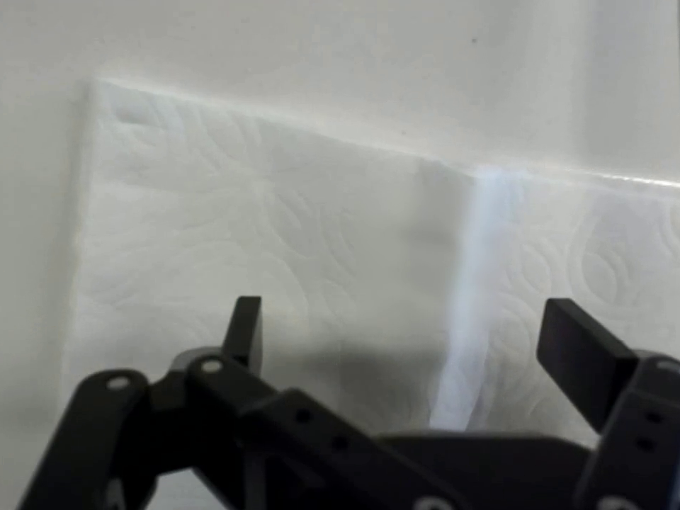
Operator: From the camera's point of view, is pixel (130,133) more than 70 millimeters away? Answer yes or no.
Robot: yes
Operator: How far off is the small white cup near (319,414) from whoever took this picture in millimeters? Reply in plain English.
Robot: I can't find the small white cup in this picture.
